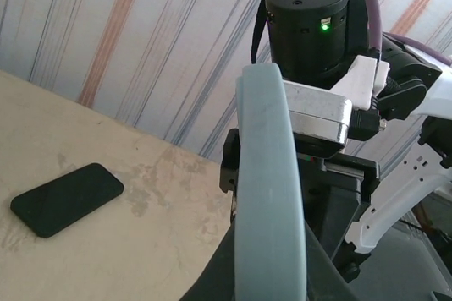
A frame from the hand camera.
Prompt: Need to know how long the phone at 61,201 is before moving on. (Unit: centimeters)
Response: 14.5 cm.

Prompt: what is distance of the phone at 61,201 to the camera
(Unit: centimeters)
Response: 46.9 cm.

